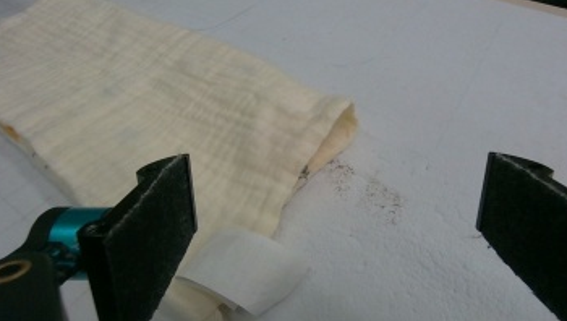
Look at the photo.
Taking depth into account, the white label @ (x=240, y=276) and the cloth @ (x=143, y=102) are 14.2 cm apart.
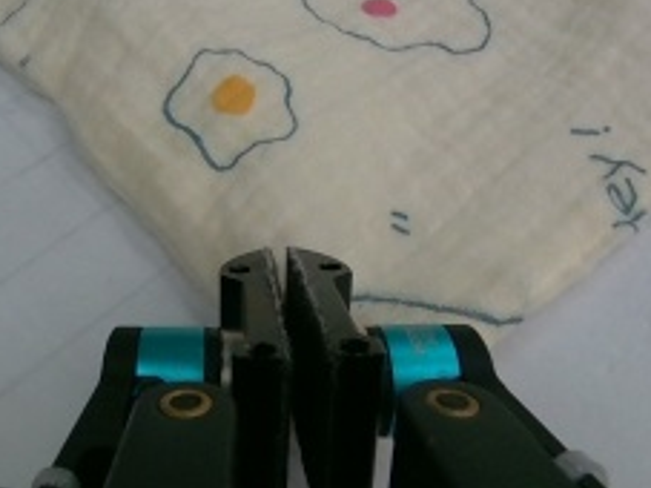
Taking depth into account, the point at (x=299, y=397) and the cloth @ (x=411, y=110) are 8.7 cm apart.
